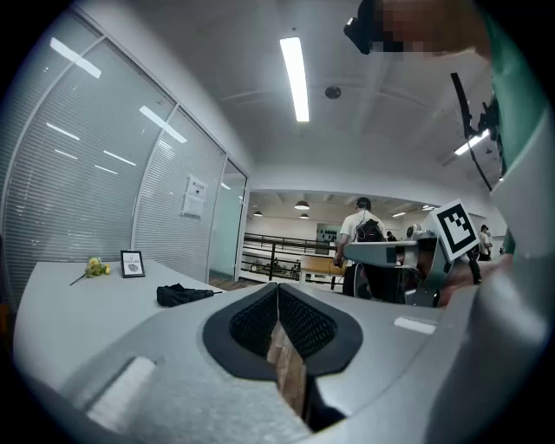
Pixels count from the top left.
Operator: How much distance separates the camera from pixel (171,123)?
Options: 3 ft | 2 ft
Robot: 3 ft
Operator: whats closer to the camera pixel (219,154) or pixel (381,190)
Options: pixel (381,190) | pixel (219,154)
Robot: pixel (219,154)
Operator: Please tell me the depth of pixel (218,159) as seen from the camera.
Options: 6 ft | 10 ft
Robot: 6 ft
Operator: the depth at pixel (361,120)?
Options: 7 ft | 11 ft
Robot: 7 ft
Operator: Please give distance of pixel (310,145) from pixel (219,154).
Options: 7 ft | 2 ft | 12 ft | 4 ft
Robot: 7 ft
